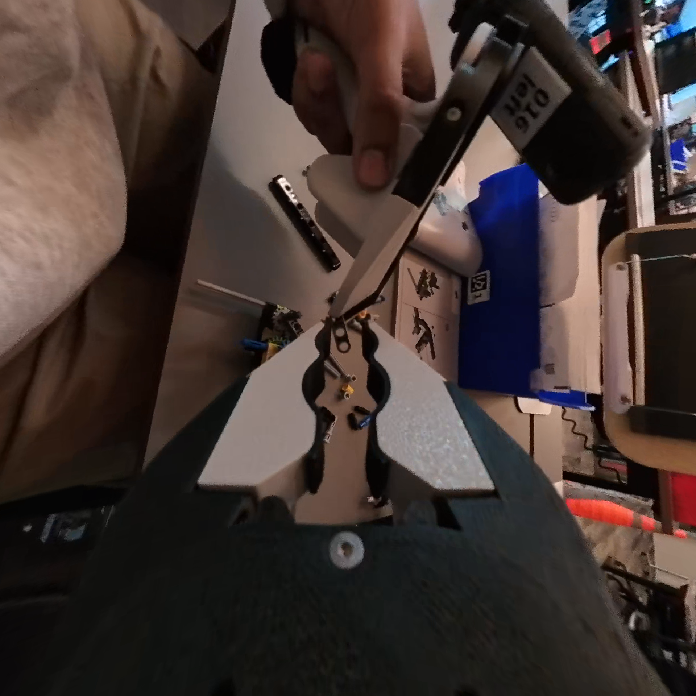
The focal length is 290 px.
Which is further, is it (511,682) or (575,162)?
(575,162)

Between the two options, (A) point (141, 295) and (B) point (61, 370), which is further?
(A) point (141, 295)

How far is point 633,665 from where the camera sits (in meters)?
0.041

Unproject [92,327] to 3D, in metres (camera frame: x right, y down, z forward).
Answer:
(-0.174, -0.014, 0.199)

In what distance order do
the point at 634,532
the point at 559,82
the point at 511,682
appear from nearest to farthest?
the point at 511,682
the point at 559,82
the point at 634,532

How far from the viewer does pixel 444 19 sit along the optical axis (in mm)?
424

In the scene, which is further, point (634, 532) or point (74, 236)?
point (634, 532)

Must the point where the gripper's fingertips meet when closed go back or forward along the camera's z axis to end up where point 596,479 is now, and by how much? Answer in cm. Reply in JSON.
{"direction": "forward", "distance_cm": 144.7}

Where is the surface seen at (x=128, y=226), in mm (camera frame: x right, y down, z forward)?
(-191, -106, 255)

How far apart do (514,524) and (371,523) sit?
10.13 inches

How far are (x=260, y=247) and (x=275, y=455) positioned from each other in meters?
0.195

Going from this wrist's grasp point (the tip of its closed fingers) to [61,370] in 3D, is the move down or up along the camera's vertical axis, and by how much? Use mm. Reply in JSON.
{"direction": "down", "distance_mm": 29}

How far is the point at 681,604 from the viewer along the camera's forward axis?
8.762 feet

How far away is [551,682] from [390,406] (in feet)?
0.182

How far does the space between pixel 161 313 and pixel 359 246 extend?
0.168m

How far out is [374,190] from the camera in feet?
0.464

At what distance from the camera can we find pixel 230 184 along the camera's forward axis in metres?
0.216

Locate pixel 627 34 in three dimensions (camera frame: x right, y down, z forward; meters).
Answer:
(1.592, -1.786, 1.662)

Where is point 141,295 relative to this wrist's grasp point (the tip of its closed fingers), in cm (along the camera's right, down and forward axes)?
(-15.9, -2.6, 7.2)

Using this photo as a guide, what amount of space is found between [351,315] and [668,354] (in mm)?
463

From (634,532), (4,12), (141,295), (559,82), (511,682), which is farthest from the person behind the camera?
(634,532)

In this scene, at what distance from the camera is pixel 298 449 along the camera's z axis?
0.234 feet

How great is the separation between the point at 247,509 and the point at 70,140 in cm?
18.3

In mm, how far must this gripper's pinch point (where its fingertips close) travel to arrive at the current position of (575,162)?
153

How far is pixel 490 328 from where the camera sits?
358 millimetres

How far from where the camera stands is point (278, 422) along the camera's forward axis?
79 millimetres

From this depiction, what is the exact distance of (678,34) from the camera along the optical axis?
2.156 metres
